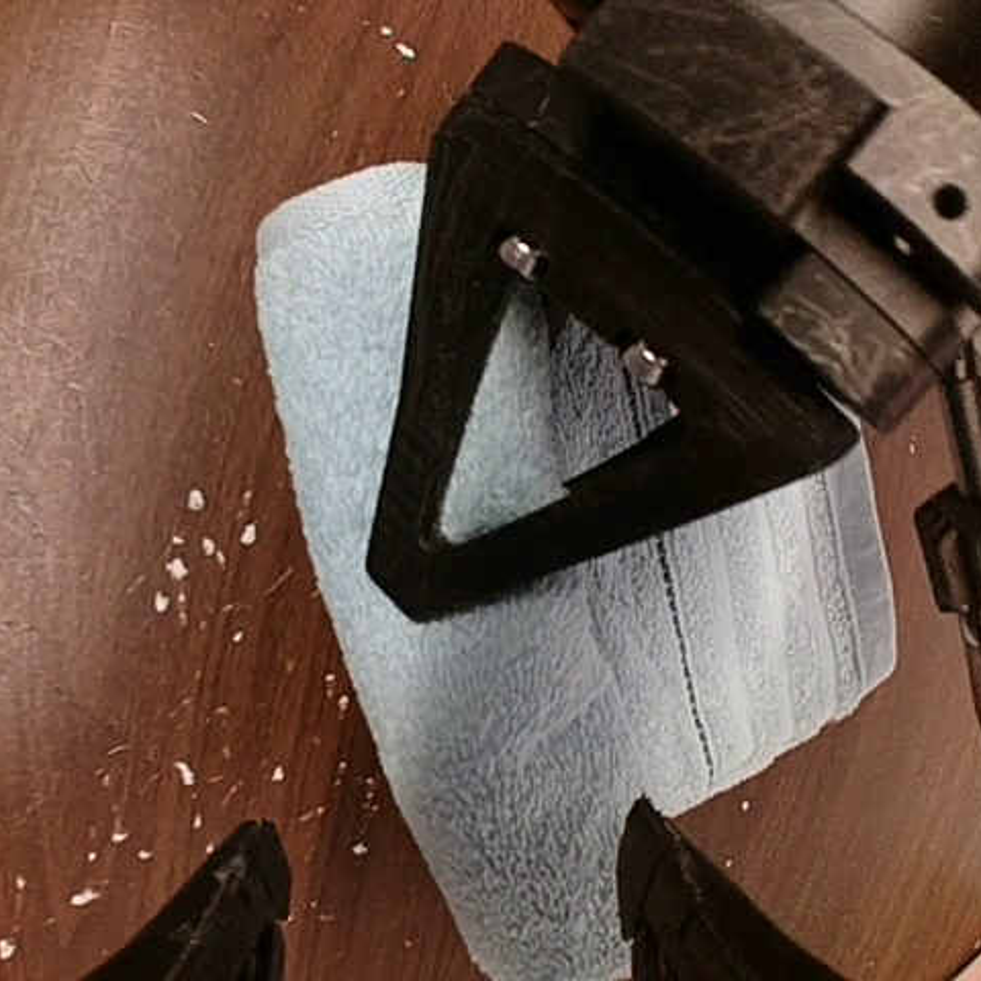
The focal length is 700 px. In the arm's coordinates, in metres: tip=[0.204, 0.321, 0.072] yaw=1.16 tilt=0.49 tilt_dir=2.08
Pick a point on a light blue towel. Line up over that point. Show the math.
Light blue towel: pixel (655, 673)
Where the gripper would land: (402, 771)
Error right in the picture ~ 0.064 m
Error up in the picture ~ 0.007 m
Picture right, in the arm's axes = (cos(yaw), sin(yaw)) = (cos(1.16), sin(1.16)) = (0.399, 0.917)
Picture up, in the arm's axes = (-sin(yaw), cos(yaw)) = (-0.917, 0.399)
Move = error right * picture right + error up * picture up = 0.064 * (0.399, 0.917) + 0.007 * (-0.917, 0.399) = (0.019, 0.061) m
New position = tip + move = (0.204, 0.321) + (0.019, 0.061) = (0.223, 0.382) m
Length of the move = sqrt(0.019**2 + 0.061**2) = 0.064 m
Lined up already (within 0.02 m)? 0.064 >= 0.02, so no
